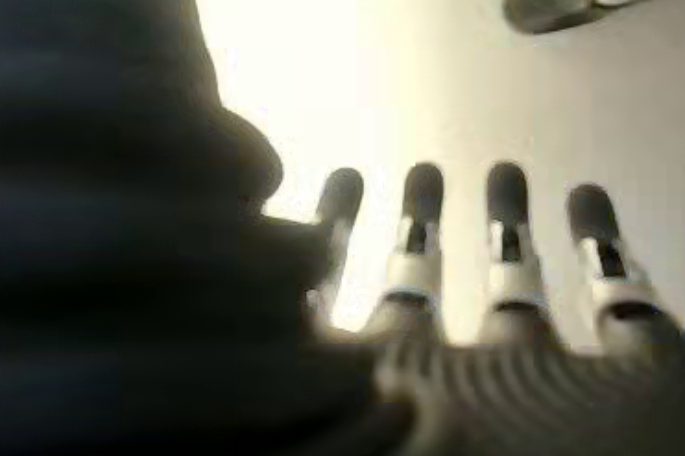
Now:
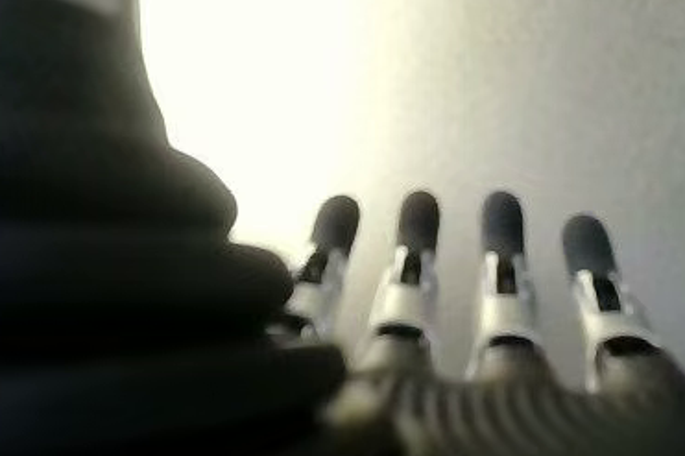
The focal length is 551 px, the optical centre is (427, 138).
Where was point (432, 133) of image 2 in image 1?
[474, 303]
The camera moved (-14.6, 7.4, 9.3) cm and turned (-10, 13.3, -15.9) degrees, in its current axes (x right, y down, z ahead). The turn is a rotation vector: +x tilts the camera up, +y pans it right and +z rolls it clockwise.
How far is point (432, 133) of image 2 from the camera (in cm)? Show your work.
In image 1: (474, 303)
Lens distortion: small
Corrected for the turn = (474, 303) rotated by (10, -13.3, 15.9) degrees = (314, 194)
Shift in x = 314 - 432 = -118 px
Pixels from centre = 314 - 427 = -113 px
Depth = (focal length * move right - pixels from centre * move ahead) / shift = (551 * (-14.6) - (-113) * 9.3) / (-118) = (-8044.6 - (-1050.9)) / (-118) = -6993.7 / (-118) = 59.3 cm
